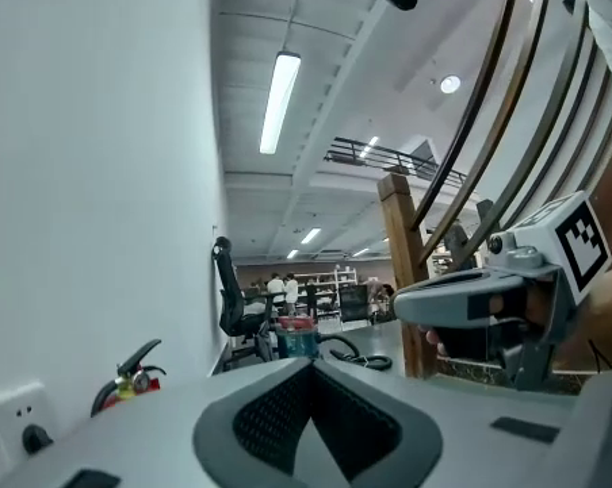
<question>how far away is the spot at (276, 315) from the camera in this shot</question>
<answer>~1.66 meters</answer>
<question>How much extra depth does the spot at (249, 127) have over the spot at (183, 244)?</question>
<answer>~1.43 meters</answer>
<question>Are the camera and the spot at (335, 200) separated by more than 5.9 meters? True or false?</question>
<answer>false</answer>
